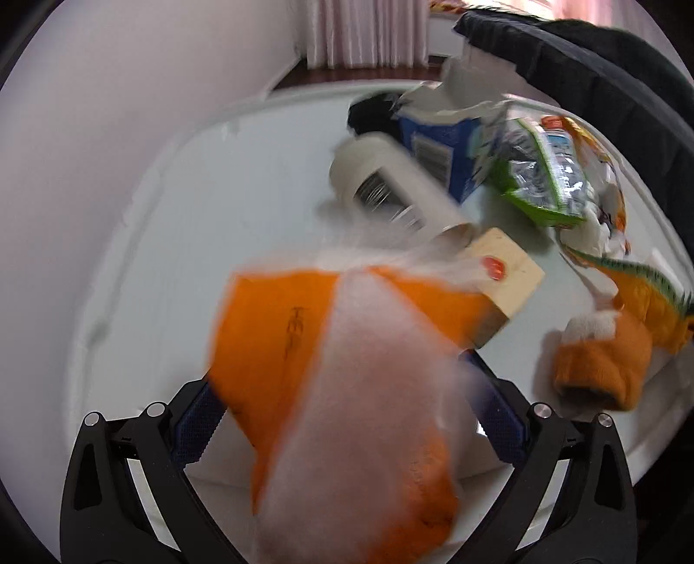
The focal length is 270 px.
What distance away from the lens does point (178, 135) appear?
257 mm

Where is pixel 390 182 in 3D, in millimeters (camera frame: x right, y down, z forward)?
(18, -45, 114)

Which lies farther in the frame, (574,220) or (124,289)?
(124,289)

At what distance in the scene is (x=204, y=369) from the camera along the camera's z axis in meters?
0.119

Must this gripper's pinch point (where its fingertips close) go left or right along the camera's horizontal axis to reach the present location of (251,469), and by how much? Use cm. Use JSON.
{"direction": "left", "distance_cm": 4.4}

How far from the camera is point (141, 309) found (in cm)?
13.9

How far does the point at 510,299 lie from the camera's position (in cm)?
9.2

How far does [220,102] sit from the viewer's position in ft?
2.114

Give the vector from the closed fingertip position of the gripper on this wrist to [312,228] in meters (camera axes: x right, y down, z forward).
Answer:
(-0.023, -0.068, 0.031)

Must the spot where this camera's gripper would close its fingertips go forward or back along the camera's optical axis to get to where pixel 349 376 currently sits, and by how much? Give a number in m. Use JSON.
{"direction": "back", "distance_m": 0.055}

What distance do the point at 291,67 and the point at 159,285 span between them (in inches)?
68.70

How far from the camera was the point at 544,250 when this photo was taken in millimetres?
144

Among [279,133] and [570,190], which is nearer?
[570,190]

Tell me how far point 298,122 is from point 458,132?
7.27 inches

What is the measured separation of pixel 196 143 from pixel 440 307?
31.3 centimetres

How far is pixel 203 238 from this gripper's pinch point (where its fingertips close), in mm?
127

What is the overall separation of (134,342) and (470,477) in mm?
201

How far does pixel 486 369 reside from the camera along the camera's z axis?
8.6 centimetres

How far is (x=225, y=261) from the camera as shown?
15.3 cm

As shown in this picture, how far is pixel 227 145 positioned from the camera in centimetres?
23.0

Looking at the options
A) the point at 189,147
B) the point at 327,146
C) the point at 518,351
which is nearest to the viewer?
the point at 518,351

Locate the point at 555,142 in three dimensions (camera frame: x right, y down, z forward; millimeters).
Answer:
(143, -97, 125)

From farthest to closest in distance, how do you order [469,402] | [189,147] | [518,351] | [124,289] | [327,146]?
[189,147] → [327,146] → [124,289] → [518,351] → [469,402]

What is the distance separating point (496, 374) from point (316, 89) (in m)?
0.350

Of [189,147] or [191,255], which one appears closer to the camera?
[191,255]

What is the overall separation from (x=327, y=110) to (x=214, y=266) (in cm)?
21.0

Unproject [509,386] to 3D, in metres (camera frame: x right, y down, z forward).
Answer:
(0.055, 0.036, 0.075)
